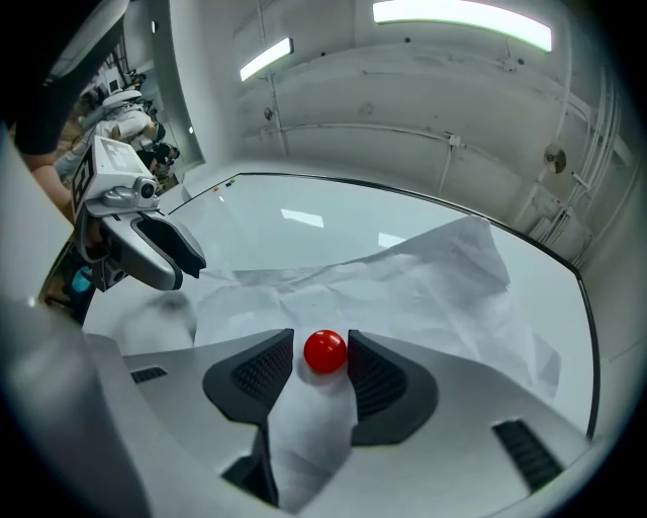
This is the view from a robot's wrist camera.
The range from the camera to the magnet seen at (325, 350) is 10.2cm.
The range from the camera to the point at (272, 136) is 212.2cm.
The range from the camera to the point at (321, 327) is 11.7cm.
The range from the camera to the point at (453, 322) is 10.5cm.
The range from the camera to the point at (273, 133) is 205.7cm.
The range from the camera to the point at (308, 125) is 164.6cm.
